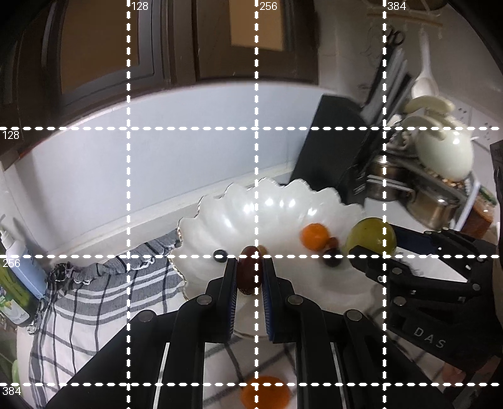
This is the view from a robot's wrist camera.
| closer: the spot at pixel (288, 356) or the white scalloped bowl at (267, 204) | the spot at pixel (288, 356) |
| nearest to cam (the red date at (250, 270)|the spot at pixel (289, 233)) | the red date at (250, 270) |
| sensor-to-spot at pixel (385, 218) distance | 35.6 cm |
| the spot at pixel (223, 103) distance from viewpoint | 29.7 cm |
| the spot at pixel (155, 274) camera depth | 27.2 cm |
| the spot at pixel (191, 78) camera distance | 29.6 cm |
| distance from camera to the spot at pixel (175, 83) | 29.7 cm |
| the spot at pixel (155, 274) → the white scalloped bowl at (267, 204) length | 22.8 cm |
